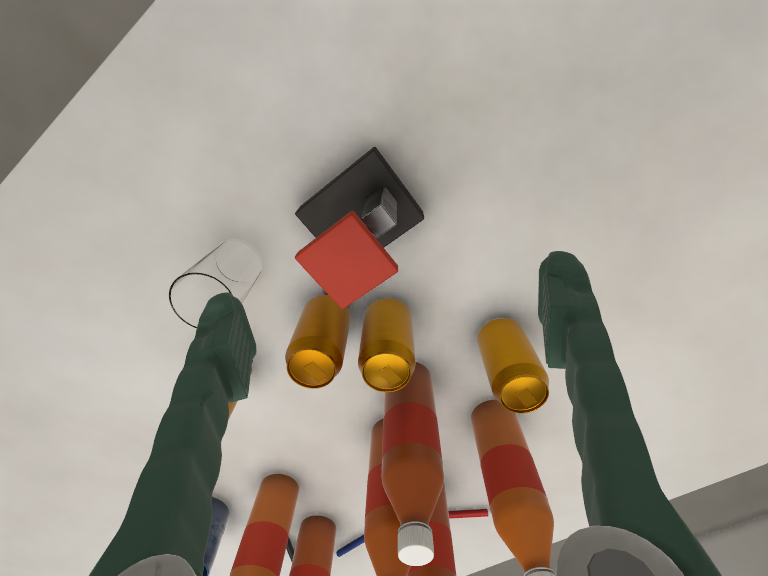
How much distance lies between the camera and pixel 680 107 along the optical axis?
0.402 metres

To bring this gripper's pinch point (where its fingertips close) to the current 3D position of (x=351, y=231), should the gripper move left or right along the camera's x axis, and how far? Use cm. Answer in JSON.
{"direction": "left", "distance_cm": 2.7}

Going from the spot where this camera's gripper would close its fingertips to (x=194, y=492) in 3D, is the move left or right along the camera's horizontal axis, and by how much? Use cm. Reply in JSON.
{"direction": "left", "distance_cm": 4.8}

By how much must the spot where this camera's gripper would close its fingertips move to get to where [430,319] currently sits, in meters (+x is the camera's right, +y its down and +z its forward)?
(0.058, 0.034, 0.347)

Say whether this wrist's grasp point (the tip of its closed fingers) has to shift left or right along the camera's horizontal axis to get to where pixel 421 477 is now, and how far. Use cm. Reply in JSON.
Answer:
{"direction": "right", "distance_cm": 3.4}

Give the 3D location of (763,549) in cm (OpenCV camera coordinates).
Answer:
(160.7, 110.7, 170.1)

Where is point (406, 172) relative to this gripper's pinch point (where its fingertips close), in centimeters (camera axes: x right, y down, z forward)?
(2.2, -13.3, 26.2)

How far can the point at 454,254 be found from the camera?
48.1cm

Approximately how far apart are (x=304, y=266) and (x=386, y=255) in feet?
0.217

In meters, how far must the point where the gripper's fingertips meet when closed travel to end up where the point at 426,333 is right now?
0.365

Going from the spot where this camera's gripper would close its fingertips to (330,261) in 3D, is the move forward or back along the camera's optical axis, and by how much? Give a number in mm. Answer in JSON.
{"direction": "forward", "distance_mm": 141}

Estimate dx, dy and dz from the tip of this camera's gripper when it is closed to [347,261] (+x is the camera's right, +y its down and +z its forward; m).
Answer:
(-0.031, -0.028, 0.141)

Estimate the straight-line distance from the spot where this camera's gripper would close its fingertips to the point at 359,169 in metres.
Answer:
0.268

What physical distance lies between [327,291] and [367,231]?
6.1 cm

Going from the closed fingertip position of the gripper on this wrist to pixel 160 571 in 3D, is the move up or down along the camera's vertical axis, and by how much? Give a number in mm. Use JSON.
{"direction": "down", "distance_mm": 42}

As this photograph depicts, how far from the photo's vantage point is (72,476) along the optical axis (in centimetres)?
68.5

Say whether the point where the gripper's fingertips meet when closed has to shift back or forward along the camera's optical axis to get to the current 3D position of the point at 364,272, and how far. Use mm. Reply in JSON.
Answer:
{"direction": "forward", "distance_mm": 145}

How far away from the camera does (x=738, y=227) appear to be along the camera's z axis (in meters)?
0.457

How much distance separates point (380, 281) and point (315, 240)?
0.200 feet

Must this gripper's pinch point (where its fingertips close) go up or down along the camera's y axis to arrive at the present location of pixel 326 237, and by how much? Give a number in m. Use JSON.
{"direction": "up", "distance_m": 0.046}
